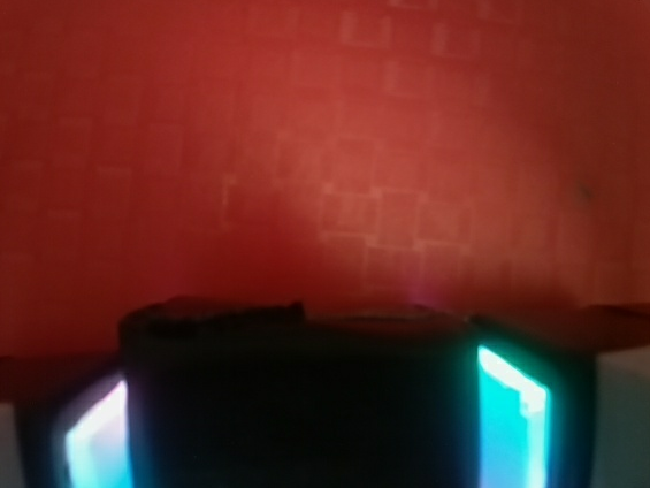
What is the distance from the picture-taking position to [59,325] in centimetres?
6.1

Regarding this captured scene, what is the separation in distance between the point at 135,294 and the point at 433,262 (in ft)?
0.166

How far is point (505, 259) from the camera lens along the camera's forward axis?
6.6cm

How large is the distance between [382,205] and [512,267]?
2.5 centimetres

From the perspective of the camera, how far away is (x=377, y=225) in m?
0.065

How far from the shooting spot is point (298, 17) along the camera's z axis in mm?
64

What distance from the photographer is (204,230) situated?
0.063 m

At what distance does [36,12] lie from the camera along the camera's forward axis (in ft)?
0.199

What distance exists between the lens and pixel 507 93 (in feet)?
0.219

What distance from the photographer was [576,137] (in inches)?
2.66

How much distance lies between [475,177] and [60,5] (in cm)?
8.1

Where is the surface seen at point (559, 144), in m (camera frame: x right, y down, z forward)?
(0.042, -0.018, 0.067)

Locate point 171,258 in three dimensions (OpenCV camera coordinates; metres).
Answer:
(-0.026, 0.002, 0.062)

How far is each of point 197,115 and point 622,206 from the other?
0.078m

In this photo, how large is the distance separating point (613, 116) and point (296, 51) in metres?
0.059

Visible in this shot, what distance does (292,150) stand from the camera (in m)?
0.064

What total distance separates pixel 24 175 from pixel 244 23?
0.153ft

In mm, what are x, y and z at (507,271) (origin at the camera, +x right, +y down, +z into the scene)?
(32, 5, 66)
